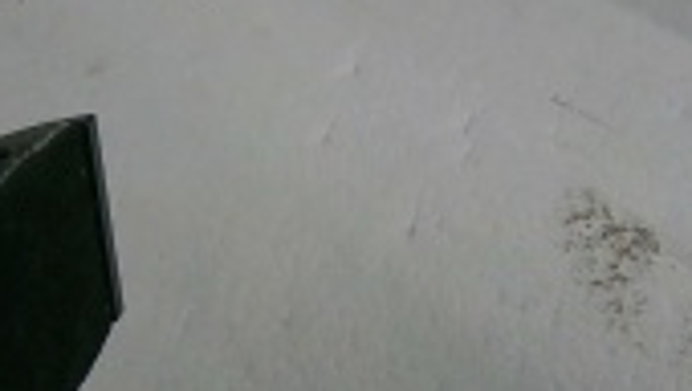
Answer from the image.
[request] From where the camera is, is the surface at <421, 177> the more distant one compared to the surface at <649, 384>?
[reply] yes
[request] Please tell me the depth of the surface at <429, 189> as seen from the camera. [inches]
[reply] 6.7 inches
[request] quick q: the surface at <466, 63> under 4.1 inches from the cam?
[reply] no
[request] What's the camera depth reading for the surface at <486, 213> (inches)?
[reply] 6.6 inches
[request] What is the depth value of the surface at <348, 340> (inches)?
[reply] 6.1 inches
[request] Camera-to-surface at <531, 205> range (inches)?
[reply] 6.6 inches
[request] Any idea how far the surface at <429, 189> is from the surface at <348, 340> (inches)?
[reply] 1.3 inches
